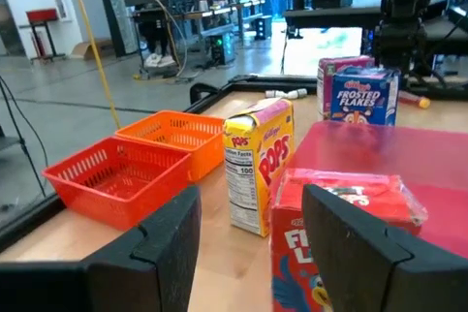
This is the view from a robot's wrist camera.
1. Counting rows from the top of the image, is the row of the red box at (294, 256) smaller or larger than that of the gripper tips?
larger
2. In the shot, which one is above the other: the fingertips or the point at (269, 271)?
the fingertips
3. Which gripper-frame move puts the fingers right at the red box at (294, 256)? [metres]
right by 0.032 m, down by 0.070 m and forward by 0.051 m
